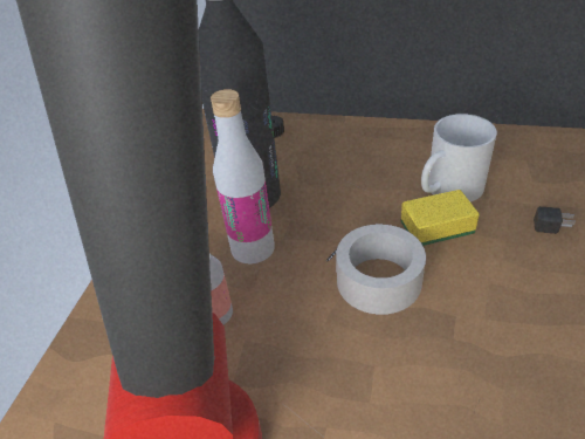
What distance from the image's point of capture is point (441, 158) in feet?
2.40

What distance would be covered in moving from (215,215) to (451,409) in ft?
1.39

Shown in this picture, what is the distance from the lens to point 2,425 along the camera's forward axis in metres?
0.56

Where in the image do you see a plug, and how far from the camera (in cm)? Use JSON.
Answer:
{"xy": [551, 220], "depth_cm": 68.9}

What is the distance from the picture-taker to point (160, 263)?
301 millimetres

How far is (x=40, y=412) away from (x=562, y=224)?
67.7 cm

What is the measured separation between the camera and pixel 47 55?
0.22 m

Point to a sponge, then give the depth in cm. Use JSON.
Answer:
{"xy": [439, 217], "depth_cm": 69.4}

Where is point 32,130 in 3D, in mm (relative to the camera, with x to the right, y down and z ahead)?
(-1267, -432, 2630)

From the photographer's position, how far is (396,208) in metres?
0.77

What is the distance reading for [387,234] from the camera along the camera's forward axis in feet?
2.18

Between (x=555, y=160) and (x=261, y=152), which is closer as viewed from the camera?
(x=261, y=152)

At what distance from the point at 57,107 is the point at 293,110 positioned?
991mm

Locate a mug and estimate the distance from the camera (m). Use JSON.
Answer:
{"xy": [459, 159], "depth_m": 0.716}

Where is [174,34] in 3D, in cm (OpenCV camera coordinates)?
(-5.0, -7.8, 22.9)

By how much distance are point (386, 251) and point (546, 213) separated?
22.0 centimetres

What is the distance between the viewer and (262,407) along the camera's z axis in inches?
21.75

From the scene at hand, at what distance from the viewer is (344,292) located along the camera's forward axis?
0.64 meters

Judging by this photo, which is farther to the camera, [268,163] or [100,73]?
[268,163]

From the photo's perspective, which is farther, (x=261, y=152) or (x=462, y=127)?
(x=462, y=127)
